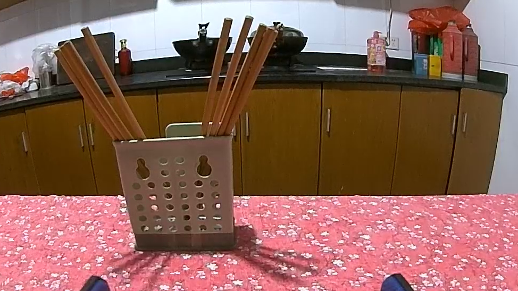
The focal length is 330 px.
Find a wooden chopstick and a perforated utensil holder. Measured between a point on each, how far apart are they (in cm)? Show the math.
Wooden chopstick: pixel (136, 133), depth ≈ 33.7 cm
Perforated utensil holder: pixel (175, 181), depth ≈ 35.7 cm
Offset in the image plane ≈ 6.5 cm
Depth offset = 35.7 − 33.7 = 2.0 cm
Straight-line distance = √(offset in the image plane² + depth offset²) = √(6.5² + 2.0²) = 6.8 cm
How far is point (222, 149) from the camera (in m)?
0.34
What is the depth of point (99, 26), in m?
1.76
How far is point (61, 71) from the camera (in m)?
1.78
